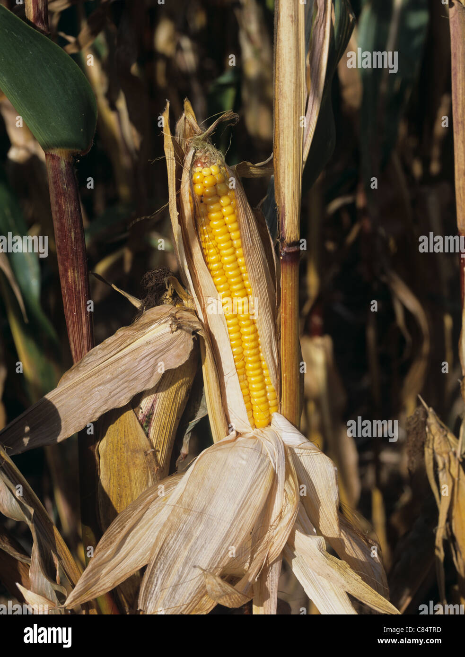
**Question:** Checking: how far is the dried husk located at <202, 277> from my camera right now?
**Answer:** Around 43.5 cm.

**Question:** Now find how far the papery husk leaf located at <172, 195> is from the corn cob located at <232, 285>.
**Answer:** Around 7.1 cm.

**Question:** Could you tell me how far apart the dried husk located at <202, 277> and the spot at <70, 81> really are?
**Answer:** Around 14.6 cm.

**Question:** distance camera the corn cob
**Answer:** Around 43.2 cm.

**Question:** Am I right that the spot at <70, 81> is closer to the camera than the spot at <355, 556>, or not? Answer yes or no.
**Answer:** Yes.

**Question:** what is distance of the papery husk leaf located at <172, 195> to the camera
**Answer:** Around 41.7 cm.

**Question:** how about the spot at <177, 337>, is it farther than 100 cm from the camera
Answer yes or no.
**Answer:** No.

